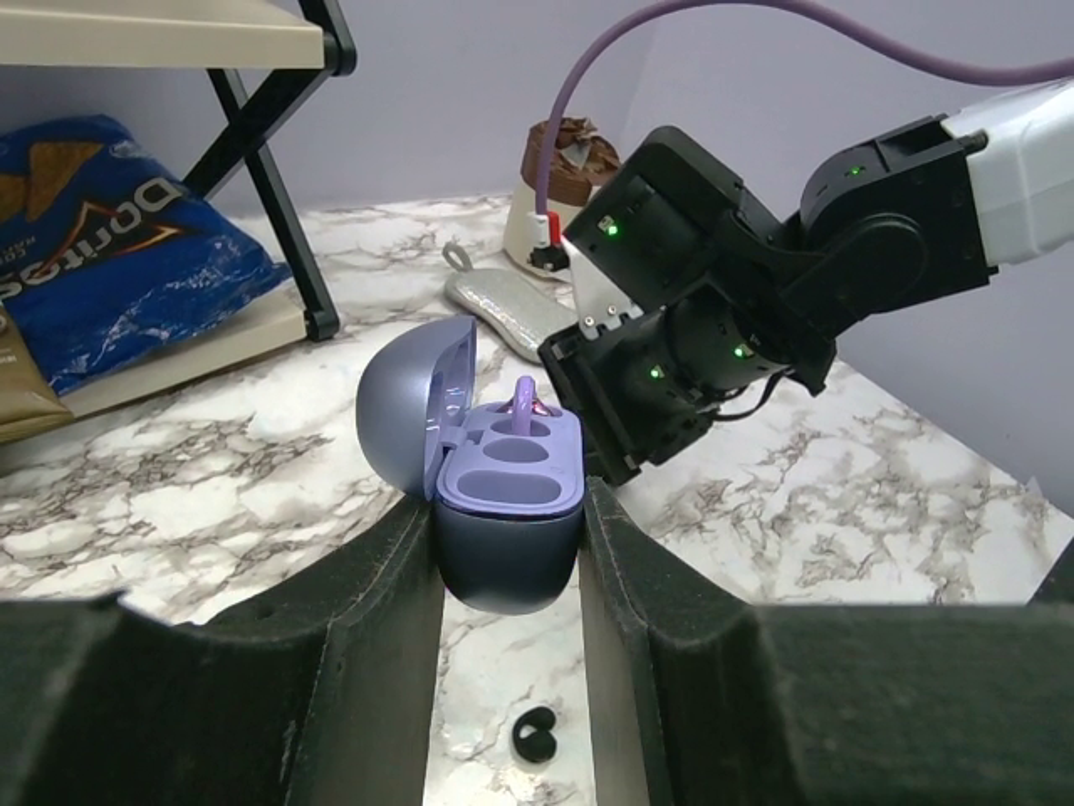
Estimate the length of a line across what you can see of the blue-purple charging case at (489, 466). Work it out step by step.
Real span ~ 5.6 cm
Endpoints: (405, 332), (565, 587)
Span in the image = sqrt((565 - 405)**2 + (587 - 332)**2) = 301 px
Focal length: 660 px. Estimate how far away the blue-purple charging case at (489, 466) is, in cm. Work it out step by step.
Distance from the camera = focal length * real span / span in the image = 660 * 5.6 / 301 = 12.3 cm
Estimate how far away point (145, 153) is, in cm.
48.3
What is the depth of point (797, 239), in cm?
30.1
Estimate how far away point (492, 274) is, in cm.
65.0
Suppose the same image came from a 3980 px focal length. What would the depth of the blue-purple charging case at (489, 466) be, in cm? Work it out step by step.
Distance from the camera = focal length * real span / span in the image = 3980 * 5.6 / 301 = 74.0 cm
